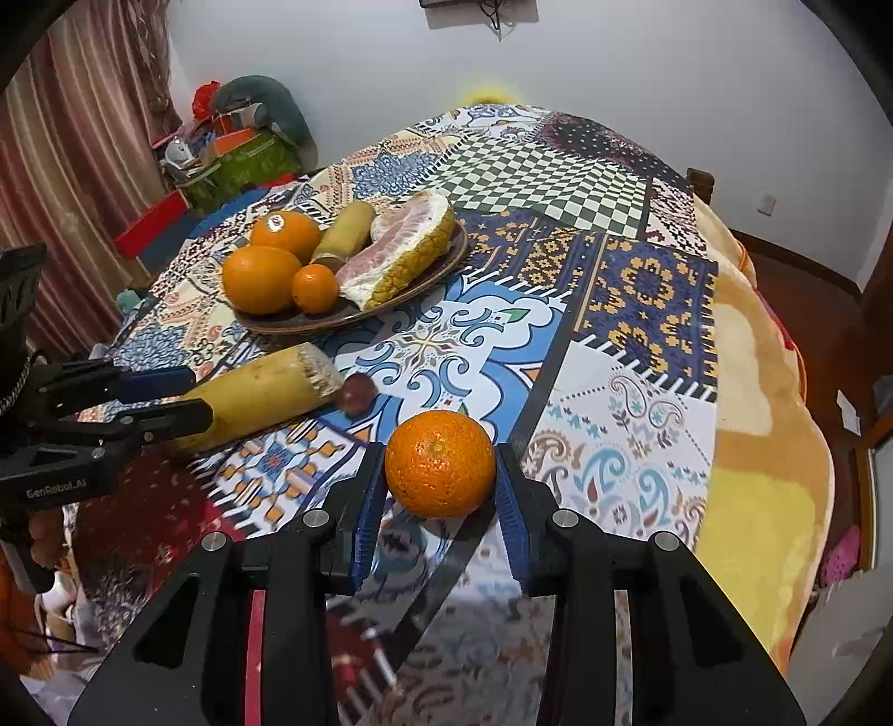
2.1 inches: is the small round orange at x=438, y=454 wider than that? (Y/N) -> N
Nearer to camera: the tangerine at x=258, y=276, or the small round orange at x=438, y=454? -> small round orange
